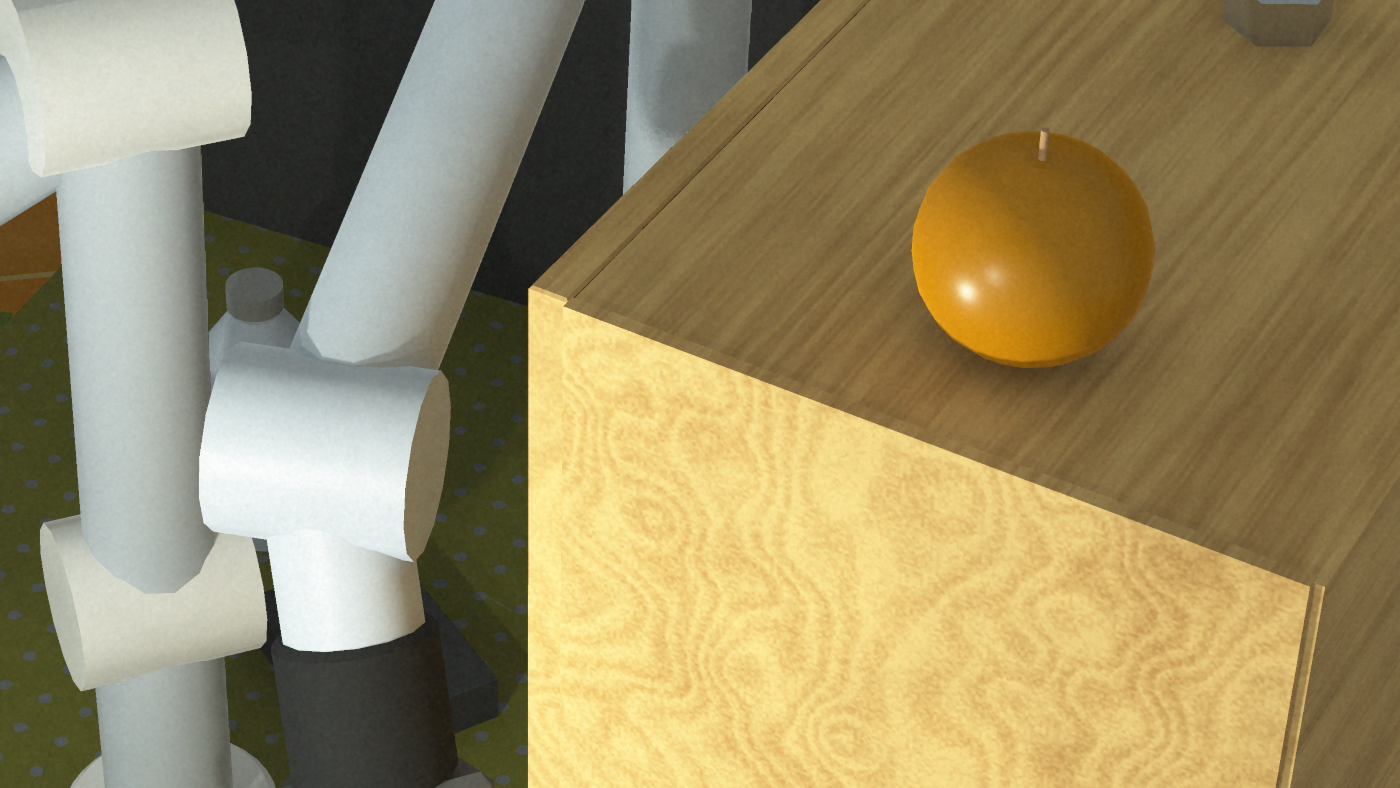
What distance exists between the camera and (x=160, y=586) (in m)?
1.755

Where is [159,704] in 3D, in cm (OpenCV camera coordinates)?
(-25.2, 14.5, 180.3)

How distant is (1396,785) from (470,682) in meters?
0.772

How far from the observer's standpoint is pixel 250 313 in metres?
2.004

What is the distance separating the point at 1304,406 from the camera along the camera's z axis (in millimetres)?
1140

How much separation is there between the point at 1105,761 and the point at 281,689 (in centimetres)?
41.2

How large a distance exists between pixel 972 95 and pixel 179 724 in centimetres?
69.2

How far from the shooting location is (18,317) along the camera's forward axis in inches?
87.99

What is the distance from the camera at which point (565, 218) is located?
2.205 metres

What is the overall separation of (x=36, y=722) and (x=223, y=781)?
160 mm

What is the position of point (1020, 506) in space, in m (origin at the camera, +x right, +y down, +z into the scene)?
(0.093, 0.032, 1.116)

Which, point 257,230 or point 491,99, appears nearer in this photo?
point 491,99

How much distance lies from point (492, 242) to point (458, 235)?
2.513 feet

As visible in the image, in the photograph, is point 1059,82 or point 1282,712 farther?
point 1059,82

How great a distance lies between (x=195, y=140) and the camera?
5.208 ft

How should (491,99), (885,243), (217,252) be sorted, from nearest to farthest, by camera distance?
(885,243), (491,99), (217,252)

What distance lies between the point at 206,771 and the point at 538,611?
2.045 ft

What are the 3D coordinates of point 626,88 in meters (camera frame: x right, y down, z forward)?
(-0.041, -0.168, 2.131)

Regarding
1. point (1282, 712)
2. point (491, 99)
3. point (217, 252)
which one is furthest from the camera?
point (217, 252)

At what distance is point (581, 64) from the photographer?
2.134 metres

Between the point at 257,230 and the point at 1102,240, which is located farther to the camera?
the point at 257,230

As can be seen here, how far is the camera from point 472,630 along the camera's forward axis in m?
2.039

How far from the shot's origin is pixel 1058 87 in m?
1.266
